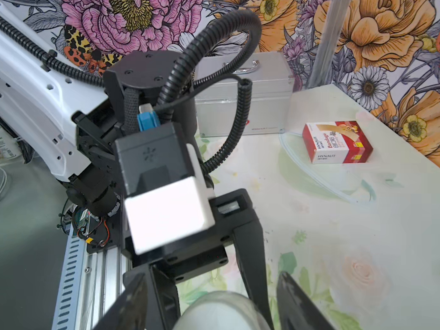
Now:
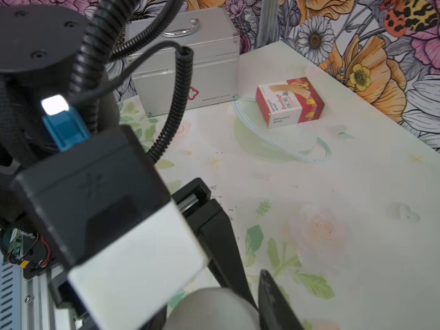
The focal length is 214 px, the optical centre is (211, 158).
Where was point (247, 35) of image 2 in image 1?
[300, 76]
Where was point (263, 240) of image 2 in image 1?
[296, 267]
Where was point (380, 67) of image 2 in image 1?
[437, 121]
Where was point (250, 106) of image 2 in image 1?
[296, 141]
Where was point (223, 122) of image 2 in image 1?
[268, 152]
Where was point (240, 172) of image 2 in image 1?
[280, 200]
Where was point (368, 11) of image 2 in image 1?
[427, 67]
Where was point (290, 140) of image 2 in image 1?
[333, 178]
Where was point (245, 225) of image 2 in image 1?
[279, 249]
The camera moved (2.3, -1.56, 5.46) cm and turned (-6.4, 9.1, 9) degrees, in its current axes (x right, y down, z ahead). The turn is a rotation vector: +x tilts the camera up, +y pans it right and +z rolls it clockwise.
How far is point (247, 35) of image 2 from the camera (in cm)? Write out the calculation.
In image 1: (300, 76)
Lens distortion: small, but non-square pixels can throw off triangulation
Estimated depth ≈ 73.9 cm
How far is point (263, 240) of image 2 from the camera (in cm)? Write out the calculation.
In image 1: (296, 267)
Lens distortion: small, but non-square pixels can throw off triangulation
Estimated depth ≈ 38.3 cm
